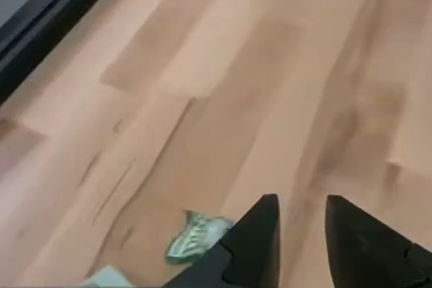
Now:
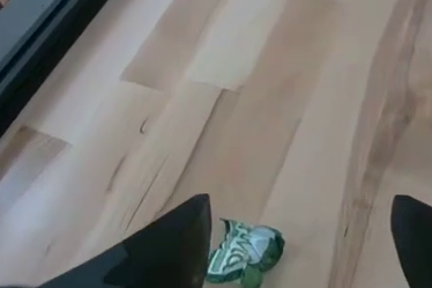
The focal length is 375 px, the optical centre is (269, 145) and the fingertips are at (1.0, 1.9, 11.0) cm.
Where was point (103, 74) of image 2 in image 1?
[82, 76]
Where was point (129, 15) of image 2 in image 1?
[111, 23]
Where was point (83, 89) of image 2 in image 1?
[63, 88]
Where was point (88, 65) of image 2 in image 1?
[69, 66]
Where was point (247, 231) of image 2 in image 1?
[206, 222]
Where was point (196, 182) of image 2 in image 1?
[163, 179]
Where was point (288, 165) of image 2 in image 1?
[246, 168]
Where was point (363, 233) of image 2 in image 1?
[305, 229]
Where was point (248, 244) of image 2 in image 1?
[206, 233]
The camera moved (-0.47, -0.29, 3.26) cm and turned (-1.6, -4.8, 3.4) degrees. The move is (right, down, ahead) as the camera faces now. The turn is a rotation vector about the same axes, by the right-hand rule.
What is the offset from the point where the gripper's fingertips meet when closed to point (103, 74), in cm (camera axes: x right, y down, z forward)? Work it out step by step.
Match in image 1: (82, 76)
Lens distortion: small
With the camera's turn undone = (82, 76) rotated by (1.6, 4.8, -3.4) degrees = (115, 78)
Shift in x = 115 - 103 = 12 px
Pixels from centre = 115 - 269 = -154 px
Depth = (focal length · move right - pixels from centre · move ahead) / shift = (375 · (-0.47) - (-154) · 3.26) / 12 = (-176.25 - (-502.04)) / 12 = 325.79 / 12 = 27.1 cm
Right of the camera = (x - centre x) · depth / focal length = (103 - 269) · 27.1 / 375 = -12.0 cm
Down from the camera = (y - centre y) · depth / focal length = (74 - 145) · 27.1 / 375 = -5.1 cm
Offset = (right, down, depth) - fingertips = (-12.0, -5.1, 27.1) - (1.0, 1.9, 11.0) = (-13.0, -7.0, 16.1) cm
If I closed now, would that point be between the fingertips? no
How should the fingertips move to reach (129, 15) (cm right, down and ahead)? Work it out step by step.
Match in image 1: (111, 23)
Lens distortion: small, but the point shifts too little to triangulate reliably
Depth ≈ 29.2 cm
Right of the camera = (x - centre x) · depth / focal length = (129 - 269) · 29.2 / 375 = -10.9 cm
Down from the camera = (y - centre y) · depth / focal length = (15 - 145) · 29.2 / 375 = -10.1 cm
Offset = (right, down, depth) - fingertips = (-10.9, -10.1, 29.2) - (1.0, 1.9, 11.0) = (-11.9, -12.0, 18.2) cm
If I closed now, would that point be between the fingertips? no
